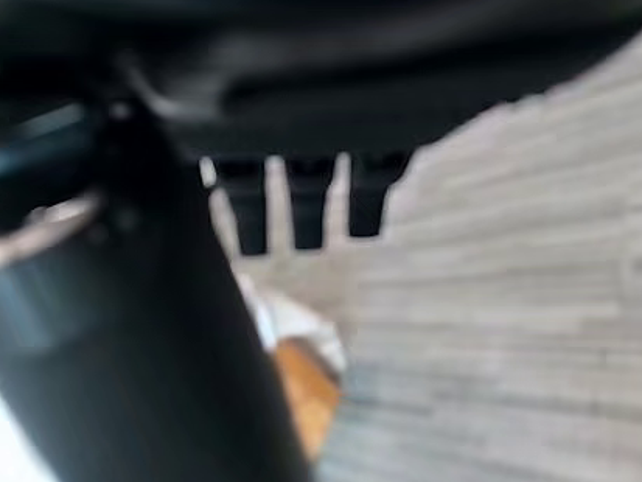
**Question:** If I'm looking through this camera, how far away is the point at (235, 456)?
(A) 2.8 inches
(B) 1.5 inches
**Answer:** (A) 2.8 inches

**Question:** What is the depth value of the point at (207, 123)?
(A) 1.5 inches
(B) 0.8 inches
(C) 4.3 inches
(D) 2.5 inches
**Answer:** (D) 2.5 inches

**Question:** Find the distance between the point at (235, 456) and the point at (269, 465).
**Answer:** 0.3 inches

